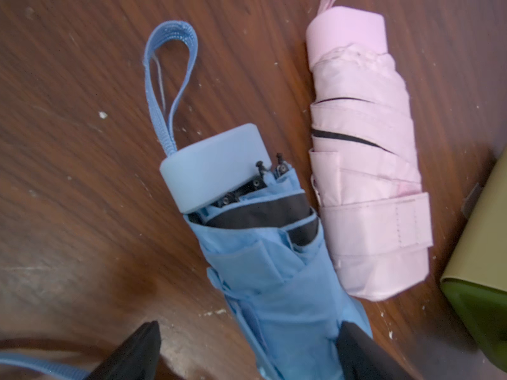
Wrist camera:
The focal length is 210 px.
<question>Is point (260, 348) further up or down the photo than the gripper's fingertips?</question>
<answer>down</answer>
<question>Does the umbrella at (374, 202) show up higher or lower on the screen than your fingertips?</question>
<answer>higher</answer>
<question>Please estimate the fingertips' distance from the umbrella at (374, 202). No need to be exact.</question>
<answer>10 cm</answer>
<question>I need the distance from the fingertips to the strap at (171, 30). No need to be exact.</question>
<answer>14 cm</answer>
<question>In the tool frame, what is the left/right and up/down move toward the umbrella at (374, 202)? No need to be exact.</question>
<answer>right: 8 cm / up: 3 cm</answer>
